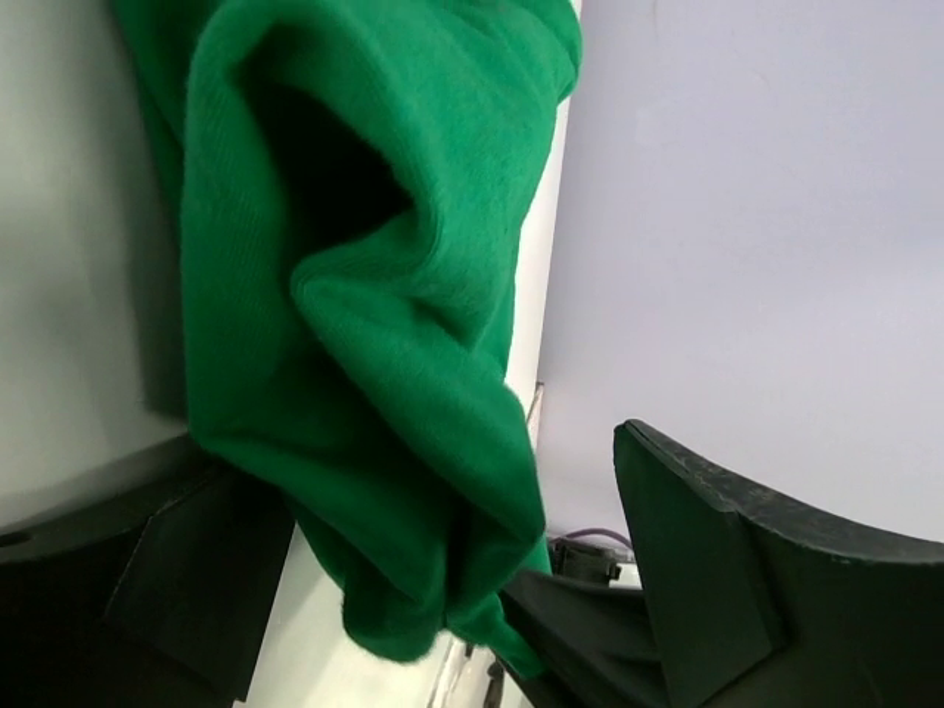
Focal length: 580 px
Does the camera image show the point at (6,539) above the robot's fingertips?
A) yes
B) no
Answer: B) no
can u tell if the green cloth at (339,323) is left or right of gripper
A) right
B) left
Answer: B) left
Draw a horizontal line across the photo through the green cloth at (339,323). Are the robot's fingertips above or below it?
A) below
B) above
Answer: A) below
